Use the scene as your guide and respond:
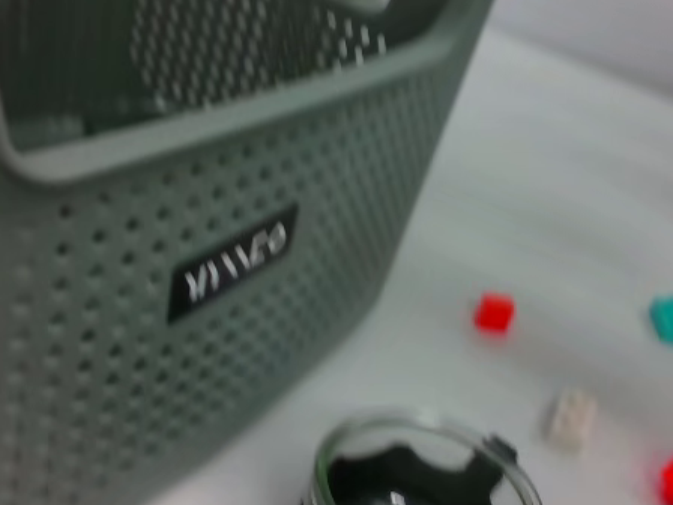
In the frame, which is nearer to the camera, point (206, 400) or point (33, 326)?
point (33, 326)

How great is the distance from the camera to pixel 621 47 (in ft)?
2.85

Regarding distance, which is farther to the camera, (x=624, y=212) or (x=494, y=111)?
(x=494, y=111)

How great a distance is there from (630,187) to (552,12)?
299 mm

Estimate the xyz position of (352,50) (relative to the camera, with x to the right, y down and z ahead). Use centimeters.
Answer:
(0.7, -9.5, 43.4)

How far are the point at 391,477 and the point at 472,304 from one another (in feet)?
0.54

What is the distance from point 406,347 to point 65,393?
217mm

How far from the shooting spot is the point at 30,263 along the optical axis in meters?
0.20

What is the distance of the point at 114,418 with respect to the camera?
0.26 meters

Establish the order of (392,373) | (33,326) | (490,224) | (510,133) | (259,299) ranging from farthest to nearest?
(510,133) → (490,224) → (392,373) → (259,299) → (33,326)

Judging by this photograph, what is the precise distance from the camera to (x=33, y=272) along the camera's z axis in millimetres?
201

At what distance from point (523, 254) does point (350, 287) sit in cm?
18.4

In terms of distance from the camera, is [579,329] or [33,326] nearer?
[33,326]

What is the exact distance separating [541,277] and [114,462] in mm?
302

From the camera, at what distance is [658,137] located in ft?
2.44

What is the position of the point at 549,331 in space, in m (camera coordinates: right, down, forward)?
(0.108, 0.040, 0.466)

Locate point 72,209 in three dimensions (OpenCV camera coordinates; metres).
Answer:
(-0.058, -0.009, 0.200)

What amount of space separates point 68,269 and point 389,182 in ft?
0.55

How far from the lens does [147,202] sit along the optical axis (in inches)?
8.70

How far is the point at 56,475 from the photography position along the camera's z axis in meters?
0.25

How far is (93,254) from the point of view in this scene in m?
0.21

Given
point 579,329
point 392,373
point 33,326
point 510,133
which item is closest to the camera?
point 33,326

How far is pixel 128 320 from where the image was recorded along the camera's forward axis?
0.788 feet
